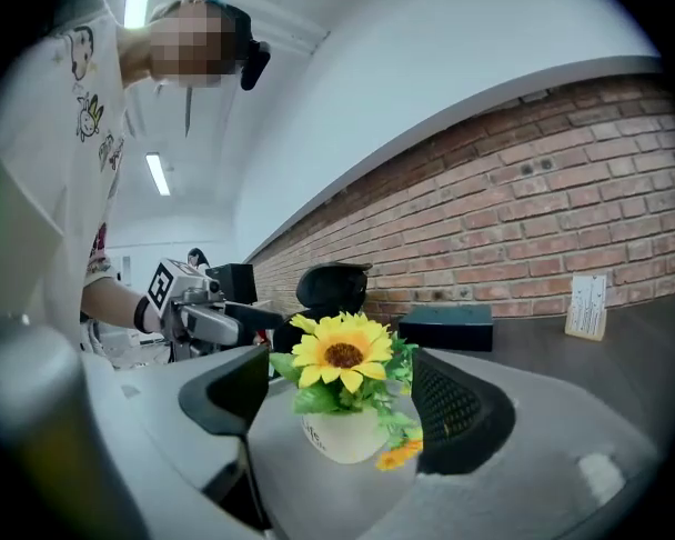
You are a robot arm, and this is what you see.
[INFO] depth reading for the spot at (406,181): 2.0 ft
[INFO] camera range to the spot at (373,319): 2.7 ft
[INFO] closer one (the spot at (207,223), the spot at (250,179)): The spot at (250,179)
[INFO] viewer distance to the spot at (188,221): 9.5 ft
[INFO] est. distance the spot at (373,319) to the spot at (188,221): 13.9 ft
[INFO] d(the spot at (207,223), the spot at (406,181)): 13.7 ft
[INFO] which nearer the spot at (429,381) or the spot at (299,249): The spot at (429,381)
